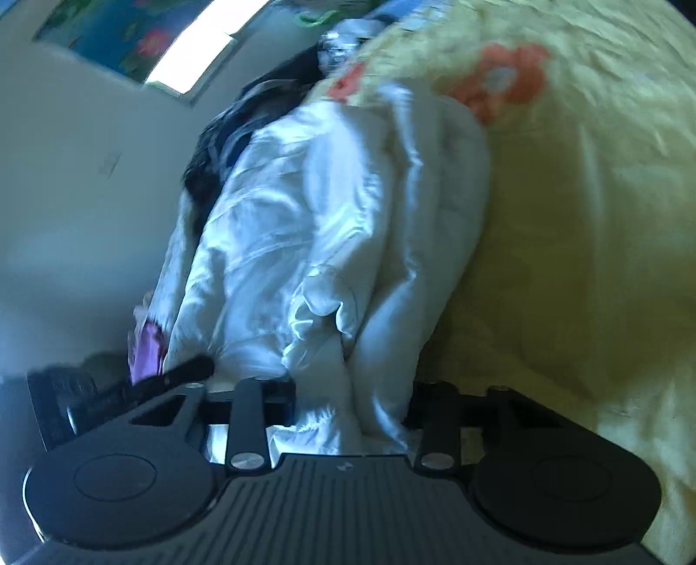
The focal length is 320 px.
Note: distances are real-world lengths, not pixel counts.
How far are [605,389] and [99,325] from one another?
2.509m

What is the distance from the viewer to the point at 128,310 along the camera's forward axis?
73.79 inches

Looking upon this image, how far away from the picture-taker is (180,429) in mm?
63

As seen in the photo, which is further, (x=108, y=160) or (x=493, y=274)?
(x=108, y=160)

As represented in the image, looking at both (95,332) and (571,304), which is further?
(95,332)

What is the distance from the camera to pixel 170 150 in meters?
1.674

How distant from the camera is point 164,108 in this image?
1.552 metres

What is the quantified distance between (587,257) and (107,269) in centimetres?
233.1

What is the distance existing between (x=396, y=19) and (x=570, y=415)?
0.762 metres

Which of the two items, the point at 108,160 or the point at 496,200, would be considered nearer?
the point at 496,200

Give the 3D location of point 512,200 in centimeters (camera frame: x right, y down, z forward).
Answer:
(8.3, -4.5, 13.9)

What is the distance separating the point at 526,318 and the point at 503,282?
0.82 inches

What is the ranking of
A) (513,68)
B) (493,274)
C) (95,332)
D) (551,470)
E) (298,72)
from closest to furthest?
(551,470) → (493,274) → (513,68) → (298,72) → (95,332)

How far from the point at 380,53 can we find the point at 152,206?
6.175ft

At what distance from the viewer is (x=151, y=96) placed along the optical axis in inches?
58.23

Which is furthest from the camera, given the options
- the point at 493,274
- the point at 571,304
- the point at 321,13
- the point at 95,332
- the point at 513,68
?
the point at 95,332

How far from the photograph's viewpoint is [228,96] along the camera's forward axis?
1689 millimetres

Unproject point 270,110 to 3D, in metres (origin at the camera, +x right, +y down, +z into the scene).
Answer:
(-0.158, -0.386, 0.601)

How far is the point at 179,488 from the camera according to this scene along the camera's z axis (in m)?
0.045

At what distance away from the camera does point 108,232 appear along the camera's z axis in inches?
65.29

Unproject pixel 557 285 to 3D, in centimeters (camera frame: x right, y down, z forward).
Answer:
(8.5, -0.2, 10.9)

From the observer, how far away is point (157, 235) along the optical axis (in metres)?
1.822

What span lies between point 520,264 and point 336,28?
73.5 cm
